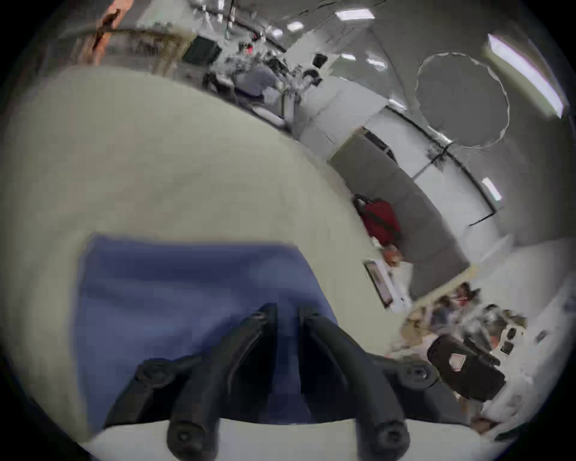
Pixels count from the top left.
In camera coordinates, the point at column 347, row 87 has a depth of 230.8cm.
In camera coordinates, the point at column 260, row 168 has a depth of 38.8cm.
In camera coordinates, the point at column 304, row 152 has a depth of 91.7cm.
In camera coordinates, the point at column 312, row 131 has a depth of 278.9cm.
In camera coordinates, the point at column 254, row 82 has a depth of 200.7cm.
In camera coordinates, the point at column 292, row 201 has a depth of 39.1cm.
